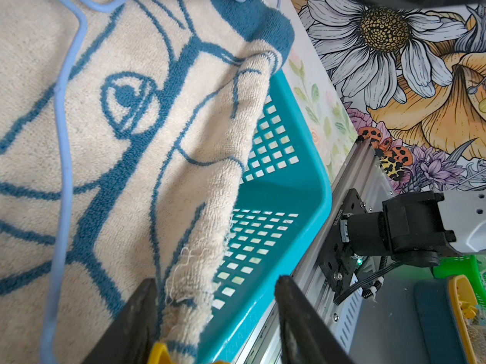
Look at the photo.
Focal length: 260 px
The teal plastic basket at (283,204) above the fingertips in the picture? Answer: yes
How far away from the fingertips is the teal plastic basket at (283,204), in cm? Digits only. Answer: 17.2
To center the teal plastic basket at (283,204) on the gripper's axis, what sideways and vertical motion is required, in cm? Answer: right 6.2 and down 7.5
